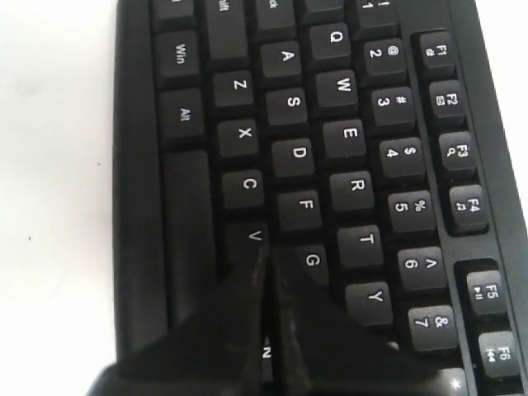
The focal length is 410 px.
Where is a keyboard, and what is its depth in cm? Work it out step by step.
Location: (325, 128)
Edge pixels: (114, 197), (517, 197)
Apparent size = 517 - 114 = 403 px
Real size ~ 14.4 cm
Depth = focal length * real size / apparent size = 410 * 14.4 / 403 = 14.7 cm
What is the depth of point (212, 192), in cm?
14.6
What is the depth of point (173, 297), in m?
0.14
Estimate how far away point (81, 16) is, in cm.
17.9
